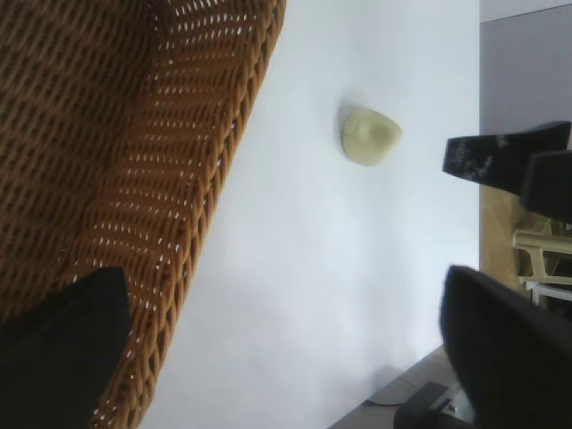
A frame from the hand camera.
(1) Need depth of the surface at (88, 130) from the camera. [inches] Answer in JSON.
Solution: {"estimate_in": 10.8}
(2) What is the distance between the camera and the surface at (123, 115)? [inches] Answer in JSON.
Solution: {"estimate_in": 11.3}
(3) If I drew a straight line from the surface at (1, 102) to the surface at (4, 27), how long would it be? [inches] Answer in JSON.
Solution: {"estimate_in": 1.5}
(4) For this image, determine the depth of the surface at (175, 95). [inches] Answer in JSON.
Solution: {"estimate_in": 11.0}
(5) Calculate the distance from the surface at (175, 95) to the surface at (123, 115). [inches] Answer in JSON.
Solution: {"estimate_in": 1.4}
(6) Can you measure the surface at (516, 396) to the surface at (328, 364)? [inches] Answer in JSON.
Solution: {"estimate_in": 15.8}
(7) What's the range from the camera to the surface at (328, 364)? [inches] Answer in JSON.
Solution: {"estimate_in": 18.6}
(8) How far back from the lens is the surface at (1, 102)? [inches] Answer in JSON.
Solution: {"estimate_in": 9.6}
